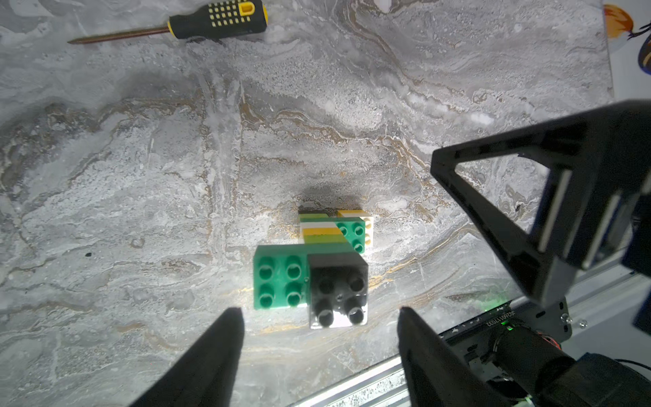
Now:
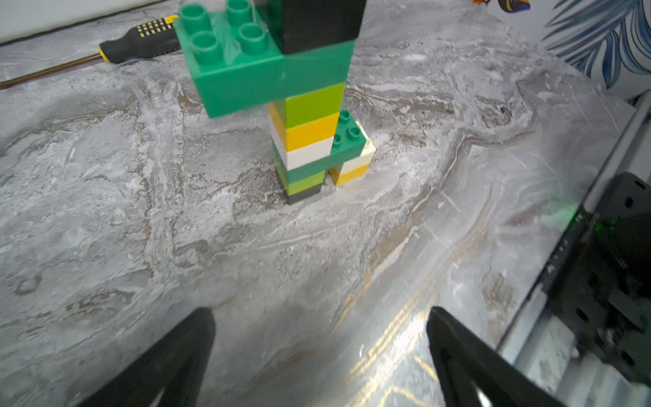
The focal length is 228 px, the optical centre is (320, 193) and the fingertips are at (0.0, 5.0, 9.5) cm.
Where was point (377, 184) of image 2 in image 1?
[377, 242]
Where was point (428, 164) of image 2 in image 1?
[423, 238]
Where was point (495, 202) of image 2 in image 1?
[451, 281]
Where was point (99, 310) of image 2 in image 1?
[181, 270]
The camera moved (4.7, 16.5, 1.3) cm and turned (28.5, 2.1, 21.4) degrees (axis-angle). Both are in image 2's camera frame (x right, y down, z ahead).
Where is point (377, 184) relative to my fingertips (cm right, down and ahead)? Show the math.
Same point in image 1: (377, 242)
Lens distortion: small
With the camera's turn undone = (377, 242) rotated by (-28.5, -2.1, -21.4) degrees = (423, 351)
Disparity in y = 351 - 184 = 167 px
Pixels from centre = 351 - 193 = 158 px
Depth = (focal length × move down - pixels from centre × move ahead) / disparity = (228 × 16.5 - 158 × 1.3) / 167 = (3762 - 205.4) / 167 = 3556.6 / 167 = 21.3 cm
Right of the camera = (x - centre x) × depth / focal length = (377 - 320) × 21.3 / 228 = 5.3 cm
Down from the camera = (y - centre y) × depth / focal length = (184 - 193) × 21.3 / 228 = -0.8 cm
From the fingertips = (right, down, depth) - fingertips = (5.3, -0.8, 21.3) - (0.0, 5.0, 9.5) = (5.3, -5.8, 11.8) cm
Between the fingers? no
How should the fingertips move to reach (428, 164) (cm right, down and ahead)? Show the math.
Same point in image 1: (423, 238)
Lens distortion: small
With the camera's turn undone = (423, 238) rotated by (-28.5, -2.1, -21.4) degrees = (468, 322)
Disparity in y = 322 - 164 = 158 px
Pixels from centre = 322 - 193 = 129 px
Depth = (focal length × move down - pixels from centre × move ahead) / disparity = (228 × 16.5 - 129 × 1.3) / 158 = (3762 - 167.7) / 158 = 3594.3 / 158 = 22.7 cm
Right of the camera ≈ 10.8 cm
Down from the camera ≈ -2.7 cm
From the fingertips = (right, down, depth) - fingertips = (10.8, -2.7, 22.7) - (0.0, 5.0, 9.5) = (10.8, -7.7, 13.2) cm
Between the fingers? no
